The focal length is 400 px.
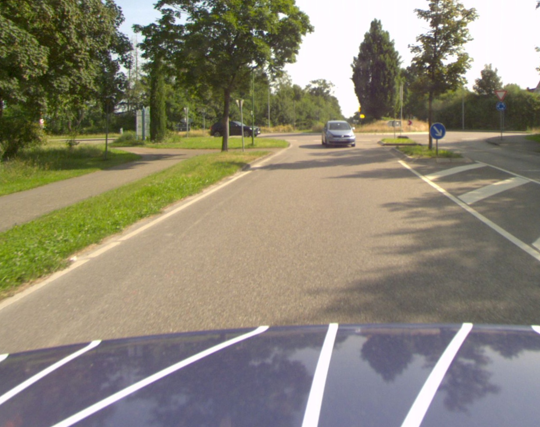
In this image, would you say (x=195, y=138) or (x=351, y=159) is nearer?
(x=351, y=159)

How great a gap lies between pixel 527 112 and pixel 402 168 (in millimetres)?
46717

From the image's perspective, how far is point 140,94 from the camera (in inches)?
2353

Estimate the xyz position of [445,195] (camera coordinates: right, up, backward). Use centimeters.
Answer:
(378, 33, -816)

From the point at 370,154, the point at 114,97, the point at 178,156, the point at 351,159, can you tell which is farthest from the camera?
the point at 178,156

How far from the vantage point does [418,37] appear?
1503 centimetres

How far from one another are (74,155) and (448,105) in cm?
5026

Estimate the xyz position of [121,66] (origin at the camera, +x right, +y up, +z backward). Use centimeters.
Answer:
(-588, 590, -1622)

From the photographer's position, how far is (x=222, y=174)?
42.3ft

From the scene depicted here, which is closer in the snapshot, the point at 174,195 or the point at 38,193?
the point at 174,195

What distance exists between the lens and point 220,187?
11041mm

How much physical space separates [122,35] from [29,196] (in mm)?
8309

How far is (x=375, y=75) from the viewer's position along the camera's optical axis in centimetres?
3774

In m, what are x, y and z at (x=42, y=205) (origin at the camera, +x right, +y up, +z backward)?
(-4.83, 0.28, -9.71)

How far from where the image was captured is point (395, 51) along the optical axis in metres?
37.7

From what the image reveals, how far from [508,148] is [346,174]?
1382cm

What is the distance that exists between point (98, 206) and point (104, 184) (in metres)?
3.86

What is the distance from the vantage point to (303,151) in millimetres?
21788

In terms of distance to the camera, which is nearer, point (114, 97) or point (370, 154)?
point (114, 97)

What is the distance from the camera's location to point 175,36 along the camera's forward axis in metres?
16.4

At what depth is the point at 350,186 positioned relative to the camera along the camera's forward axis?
10.0m

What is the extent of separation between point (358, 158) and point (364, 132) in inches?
831

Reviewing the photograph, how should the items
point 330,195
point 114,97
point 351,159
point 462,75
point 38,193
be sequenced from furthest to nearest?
point 351,159
point 114,97
point 462,75
point 38,193
point 330,195
